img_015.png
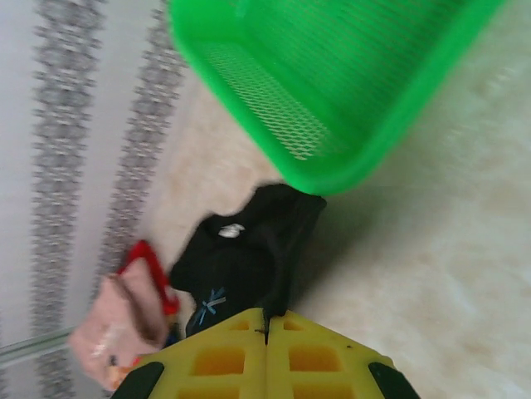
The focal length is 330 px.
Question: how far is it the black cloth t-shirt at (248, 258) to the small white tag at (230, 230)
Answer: 0.049 meters

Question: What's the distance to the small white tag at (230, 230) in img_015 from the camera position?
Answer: 0.432 meters

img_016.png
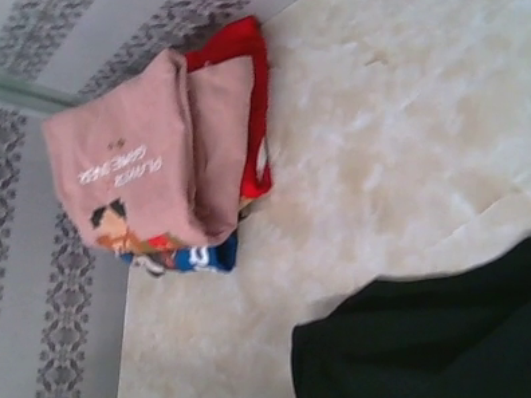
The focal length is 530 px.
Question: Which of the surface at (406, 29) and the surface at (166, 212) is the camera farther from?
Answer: The surface at (166, 212)

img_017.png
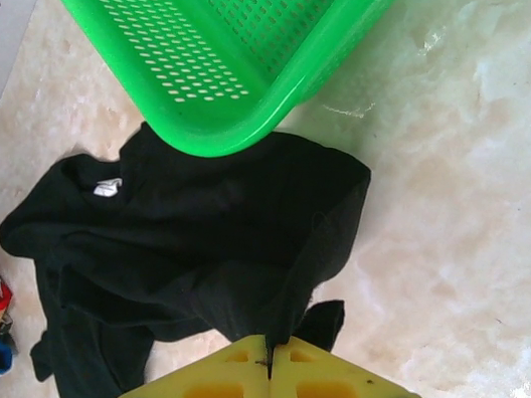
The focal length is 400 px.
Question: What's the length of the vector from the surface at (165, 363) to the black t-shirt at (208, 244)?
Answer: 0.170 meters

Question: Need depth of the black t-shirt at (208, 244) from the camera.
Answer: 0.324 meters

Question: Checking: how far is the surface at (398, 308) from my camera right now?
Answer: 0.265 meters

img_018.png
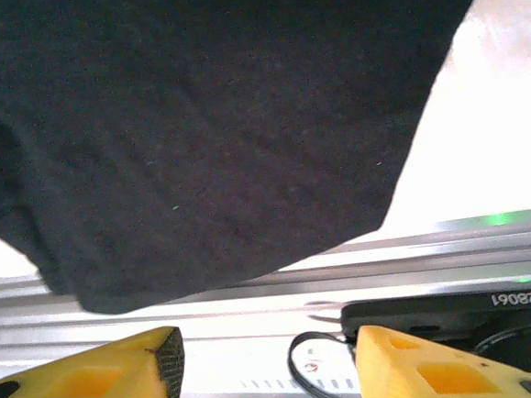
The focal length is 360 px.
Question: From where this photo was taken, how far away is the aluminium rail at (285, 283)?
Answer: 0.197 meters

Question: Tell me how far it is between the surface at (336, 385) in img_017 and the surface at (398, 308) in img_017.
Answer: 0.214 meters

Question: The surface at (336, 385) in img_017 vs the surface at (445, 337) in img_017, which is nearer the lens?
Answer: The surface at (336, 385) in img_017

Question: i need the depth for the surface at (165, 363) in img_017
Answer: 0.410 meters

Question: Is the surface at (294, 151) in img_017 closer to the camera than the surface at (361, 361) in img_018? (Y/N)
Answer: N

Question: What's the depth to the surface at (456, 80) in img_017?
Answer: 0.233 meters

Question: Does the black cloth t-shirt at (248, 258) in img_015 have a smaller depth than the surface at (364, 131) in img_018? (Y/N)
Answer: N

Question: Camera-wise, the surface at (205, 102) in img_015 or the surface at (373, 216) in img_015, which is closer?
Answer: The surface at (373, 216) in img_015

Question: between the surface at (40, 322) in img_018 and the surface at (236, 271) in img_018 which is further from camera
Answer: The surface at (40, 322) in img_018

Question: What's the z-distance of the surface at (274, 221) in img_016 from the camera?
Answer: 0.542 meters

